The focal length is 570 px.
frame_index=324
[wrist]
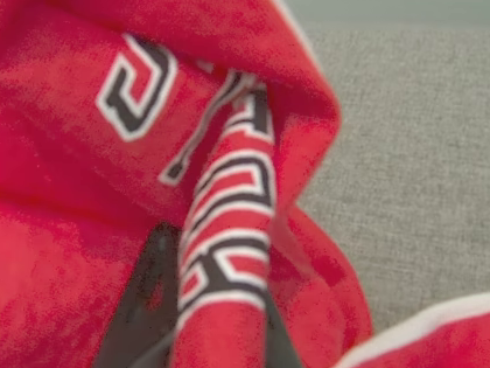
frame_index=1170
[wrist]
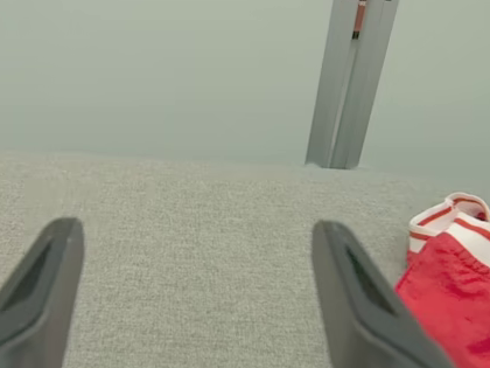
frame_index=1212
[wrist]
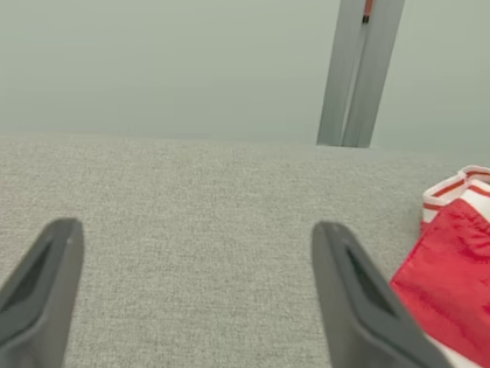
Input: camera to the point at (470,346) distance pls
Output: ~25.9 cm
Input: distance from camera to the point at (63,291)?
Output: ~8.7 cm
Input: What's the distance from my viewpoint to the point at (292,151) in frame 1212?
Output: ~49.0 cm
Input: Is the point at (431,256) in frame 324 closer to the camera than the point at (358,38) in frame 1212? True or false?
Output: true
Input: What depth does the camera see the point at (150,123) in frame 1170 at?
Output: ~77.2 cm
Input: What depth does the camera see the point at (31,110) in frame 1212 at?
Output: ~76.6 cm
